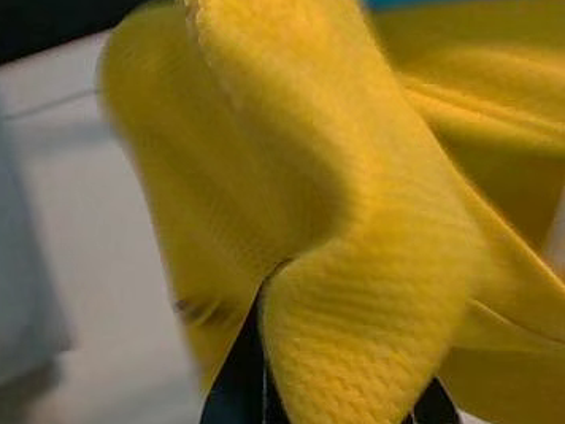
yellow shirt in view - true
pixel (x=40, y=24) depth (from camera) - 84.9cm
